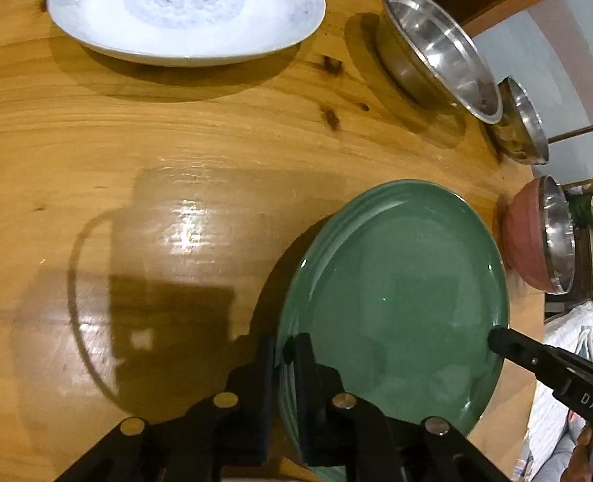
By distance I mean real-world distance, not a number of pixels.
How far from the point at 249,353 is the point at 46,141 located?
15.3 cm

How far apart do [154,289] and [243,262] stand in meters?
0.045

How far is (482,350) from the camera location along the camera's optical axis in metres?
0.168

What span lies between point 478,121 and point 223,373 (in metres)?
0.355

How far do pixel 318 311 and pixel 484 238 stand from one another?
4.97 inches

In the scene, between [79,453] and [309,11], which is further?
[309,11]

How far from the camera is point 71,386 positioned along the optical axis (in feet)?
0.319

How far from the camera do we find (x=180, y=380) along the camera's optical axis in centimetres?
12.2

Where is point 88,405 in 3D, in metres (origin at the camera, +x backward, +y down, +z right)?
(-0.099, 0.076, -0.097)

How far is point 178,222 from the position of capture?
0.434ft

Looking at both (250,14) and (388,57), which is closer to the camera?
(250,14)

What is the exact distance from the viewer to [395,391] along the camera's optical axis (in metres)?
0.141

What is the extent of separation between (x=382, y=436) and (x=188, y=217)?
120 millimetres

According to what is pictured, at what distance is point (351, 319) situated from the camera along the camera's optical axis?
0.136m

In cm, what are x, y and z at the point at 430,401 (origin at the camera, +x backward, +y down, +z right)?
(-14.8, 9.4, 8.2)

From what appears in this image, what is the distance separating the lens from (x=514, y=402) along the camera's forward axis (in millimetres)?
270

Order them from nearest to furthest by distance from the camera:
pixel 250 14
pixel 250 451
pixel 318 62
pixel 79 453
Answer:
pixel 250 451 < pixel 79 453 < pixel 250 14 < pixel 318 62

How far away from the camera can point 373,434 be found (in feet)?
0.184

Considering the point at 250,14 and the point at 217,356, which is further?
the point at 250,14

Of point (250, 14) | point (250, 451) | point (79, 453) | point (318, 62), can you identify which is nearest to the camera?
point (250, 451)

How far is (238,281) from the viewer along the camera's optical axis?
0.142m

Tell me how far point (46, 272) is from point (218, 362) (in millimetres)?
95

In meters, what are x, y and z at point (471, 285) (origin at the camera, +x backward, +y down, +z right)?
(-0.170, 0.026, 0.115)
